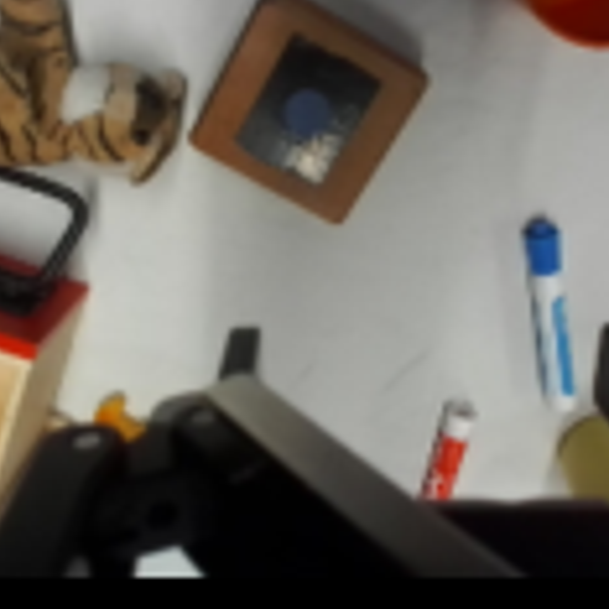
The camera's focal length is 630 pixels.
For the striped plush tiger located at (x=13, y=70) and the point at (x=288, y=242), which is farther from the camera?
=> The point at (x=288, y=242)
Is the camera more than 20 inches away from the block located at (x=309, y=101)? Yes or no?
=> No
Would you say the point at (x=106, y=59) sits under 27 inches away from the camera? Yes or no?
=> Yes
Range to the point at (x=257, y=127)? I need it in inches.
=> 12.0 inches
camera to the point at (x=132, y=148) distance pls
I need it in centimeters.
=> 30.0 centimeters
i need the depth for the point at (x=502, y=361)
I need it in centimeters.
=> 40.3 centimeters
